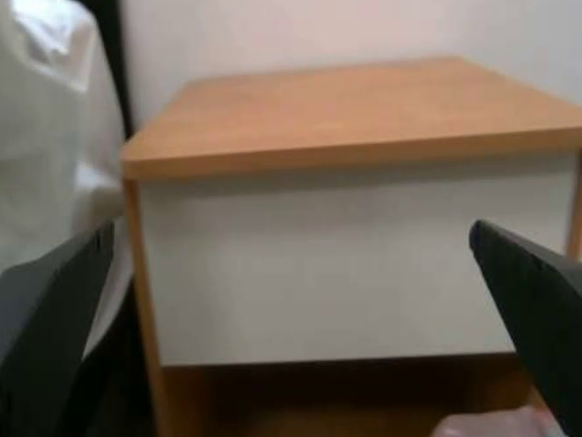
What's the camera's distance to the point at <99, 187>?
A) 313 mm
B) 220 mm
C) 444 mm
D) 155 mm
C
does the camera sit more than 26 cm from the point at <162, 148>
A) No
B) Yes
B
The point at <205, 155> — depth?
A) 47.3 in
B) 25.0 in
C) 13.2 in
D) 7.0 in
C
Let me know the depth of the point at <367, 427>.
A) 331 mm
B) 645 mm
B
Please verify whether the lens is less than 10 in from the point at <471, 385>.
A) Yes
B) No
B
